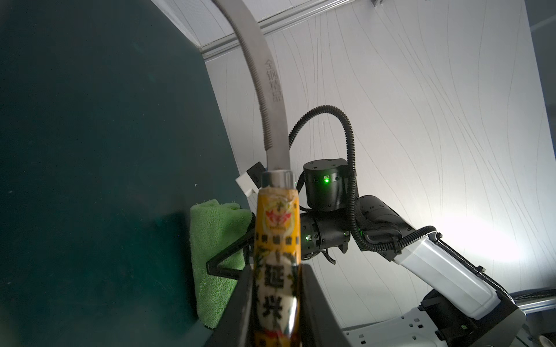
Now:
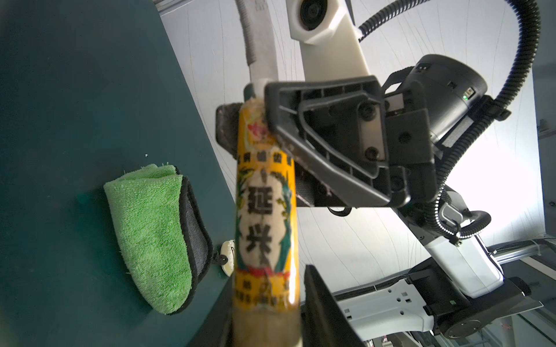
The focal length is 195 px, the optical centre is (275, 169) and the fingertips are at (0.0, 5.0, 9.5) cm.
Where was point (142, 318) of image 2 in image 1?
[191, 325]
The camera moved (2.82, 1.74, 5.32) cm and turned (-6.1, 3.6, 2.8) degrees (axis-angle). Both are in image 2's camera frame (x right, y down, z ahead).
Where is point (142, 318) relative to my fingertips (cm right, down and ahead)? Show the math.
Same point in image 1: (191, 325)
Lens distortion: small
Without the rotation = (191, 325) rotated by (6.1, -3.6, -2.8) degrees = (190, 301)
Shift in x = 190 − 142 = 48 px
Pixels from centre = 190 − 275 = -85 px
Depth = (focal length × move right − pixels from centre × move ahead) ÷ shift = (195 × 2.82 − (-85) × 5.32) ÷ 48 = (549.9 − (-452.2)) ÷ 48 = 1002.1 ÷ 48 = 20.9 cm
Right of the camera ≈ -14.3 cm
Down from the camera ≈ 15.1 cm
From the fingertips = (right, down, depth) − fingertips = (-14.3, 15.1, 20.9) − (0.0, 5.0, 9.5) = (-14.3, 10.1, 11.4) cm
If I closed now, would that point be between the fingertips? no
